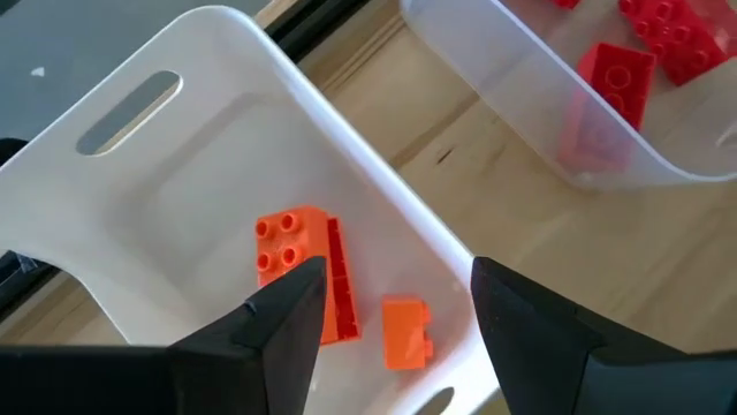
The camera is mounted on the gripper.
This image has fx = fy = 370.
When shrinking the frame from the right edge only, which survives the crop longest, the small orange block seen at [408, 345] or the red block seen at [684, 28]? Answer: The small orange block.
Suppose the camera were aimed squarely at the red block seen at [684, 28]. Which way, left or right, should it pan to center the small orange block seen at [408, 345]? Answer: Left.
